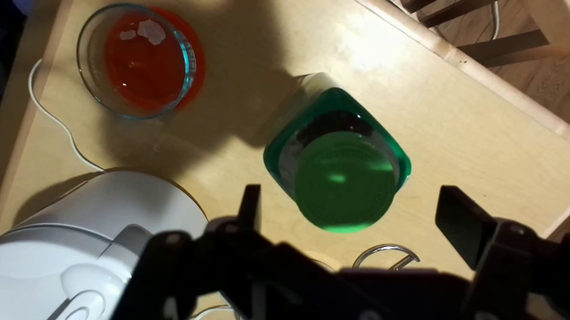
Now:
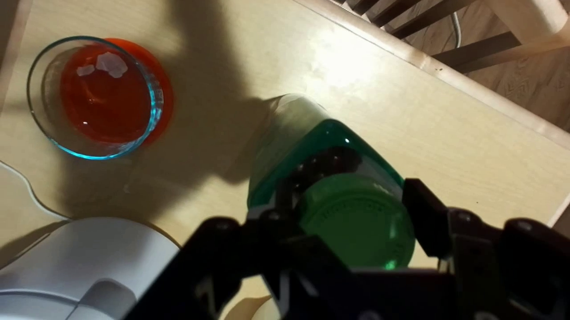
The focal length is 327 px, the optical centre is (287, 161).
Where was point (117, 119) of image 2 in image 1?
[152, 83]
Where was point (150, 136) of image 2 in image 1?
[181, 102]
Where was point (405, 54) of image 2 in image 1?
[431, 44]
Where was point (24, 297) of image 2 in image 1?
[69, 230]
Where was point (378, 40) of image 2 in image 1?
[406, 28]
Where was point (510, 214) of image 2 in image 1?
[516, 210]
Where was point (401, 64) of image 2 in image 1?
[426, 53]
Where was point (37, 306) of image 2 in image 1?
[79, 239]
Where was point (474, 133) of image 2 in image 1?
[490, 127]
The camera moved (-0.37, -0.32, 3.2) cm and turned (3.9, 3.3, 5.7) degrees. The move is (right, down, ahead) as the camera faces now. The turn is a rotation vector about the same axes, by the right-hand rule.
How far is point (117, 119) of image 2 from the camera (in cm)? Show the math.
Same point in image 1: (152, 83)
Lens distortion: small
Corrected for the turn = (152, 83) rotated by (-3.9, -3.3, -5.7) degrees = (125, 119)
Shift in x = 125 - 117 = 8 px, too small to triangulate
Estimated depth: about 47.5 cm
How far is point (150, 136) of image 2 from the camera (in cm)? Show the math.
Same point in image 1: (181, 102)
Lens distortion: small
Corrected for the turn = (181, 102) rotated by (-3.9, -3.3, -5.7) degrees = (156, 136)
Shift in x = 156 - 150 = 6 px, too small to triangulate
Estimated depth: about 48.6 cm
